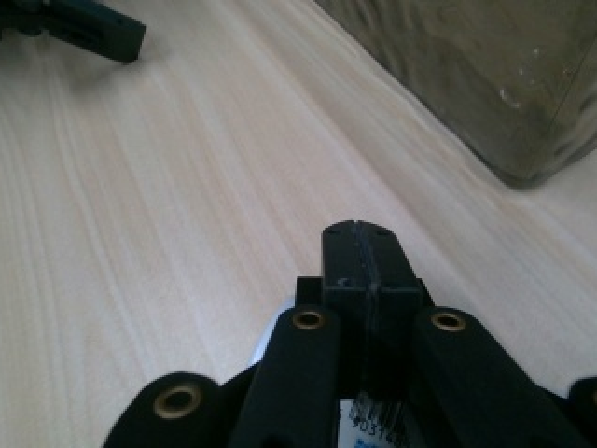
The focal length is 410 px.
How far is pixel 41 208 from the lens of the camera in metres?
0.186

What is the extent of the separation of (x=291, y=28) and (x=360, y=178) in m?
0.099

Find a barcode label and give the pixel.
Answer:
(377, 413)

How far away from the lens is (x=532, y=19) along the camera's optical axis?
92 mm

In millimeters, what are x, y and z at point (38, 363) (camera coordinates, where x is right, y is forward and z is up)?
(-95, 151, -51)

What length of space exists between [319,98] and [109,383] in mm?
139

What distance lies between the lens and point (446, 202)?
0.145m

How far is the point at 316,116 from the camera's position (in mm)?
176

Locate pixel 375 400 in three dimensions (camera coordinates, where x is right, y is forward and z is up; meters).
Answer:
(0.015, 0.077, -0.034)

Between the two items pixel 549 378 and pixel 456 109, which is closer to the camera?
pixel 549 378

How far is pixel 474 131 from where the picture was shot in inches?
5.50

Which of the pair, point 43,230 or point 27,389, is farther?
point 43,230

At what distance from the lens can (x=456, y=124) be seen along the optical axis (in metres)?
0.149

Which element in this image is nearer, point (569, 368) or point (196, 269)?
point (569, 368)

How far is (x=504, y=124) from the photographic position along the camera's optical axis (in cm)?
12.3

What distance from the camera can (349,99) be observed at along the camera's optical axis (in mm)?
177

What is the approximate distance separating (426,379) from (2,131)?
0.804 ft

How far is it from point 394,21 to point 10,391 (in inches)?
7.63
